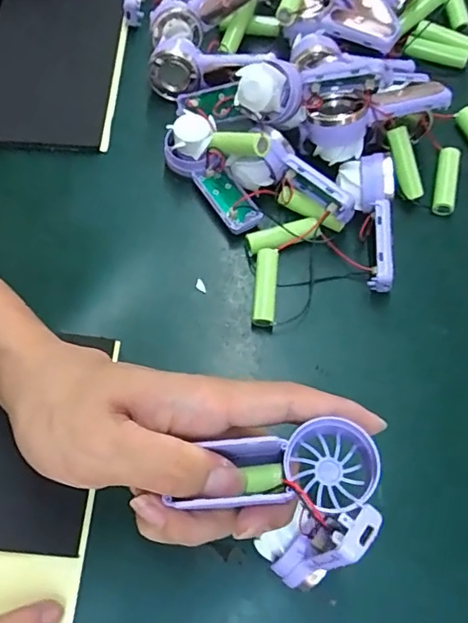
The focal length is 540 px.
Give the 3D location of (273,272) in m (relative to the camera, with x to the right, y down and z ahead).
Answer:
(0.025, -0.026, 0.352)

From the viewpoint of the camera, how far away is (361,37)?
0.413 metres

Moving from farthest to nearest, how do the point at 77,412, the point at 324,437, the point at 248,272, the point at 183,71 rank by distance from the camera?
the point at 183,71 > the point at 248,272 > the point at 324,437 > the point at 77,412

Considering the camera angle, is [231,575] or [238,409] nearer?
[238,409]

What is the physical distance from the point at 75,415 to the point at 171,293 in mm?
143

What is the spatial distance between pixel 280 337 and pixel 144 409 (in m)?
0.142

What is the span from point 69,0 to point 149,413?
1.421 feet

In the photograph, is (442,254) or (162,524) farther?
(442,254)

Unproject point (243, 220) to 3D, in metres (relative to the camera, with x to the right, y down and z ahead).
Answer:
(0.006, -0.061, 0.363)

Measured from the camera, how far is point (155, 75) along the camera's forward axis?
0.419m

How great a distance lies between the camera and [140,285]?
1.157 ft

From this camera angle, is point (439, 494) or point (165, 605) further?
point (439, 494)

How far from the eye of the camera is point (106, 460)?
0.210 meters

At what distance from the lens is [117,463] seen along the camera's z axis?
0.212 m

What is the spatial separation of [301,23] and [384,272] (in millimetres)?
215

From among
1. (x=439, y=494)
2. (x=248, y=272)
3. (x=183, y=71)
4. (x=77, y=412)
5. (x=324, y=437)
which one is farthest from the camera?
(x=183, y=71)

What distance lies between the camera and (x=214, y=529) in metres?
0.243

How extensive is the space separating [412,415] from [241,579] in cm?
13.9

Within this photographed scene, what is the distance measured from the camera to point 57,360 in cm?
25.2

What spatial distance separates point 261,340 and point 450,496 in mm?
143

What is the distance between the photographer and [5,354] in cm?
25.2

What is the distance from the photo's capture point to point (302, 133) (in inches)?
15.45

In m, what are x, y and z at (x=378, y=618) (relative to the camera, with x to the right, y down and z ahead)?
(0.076, 0.161, 0.278)
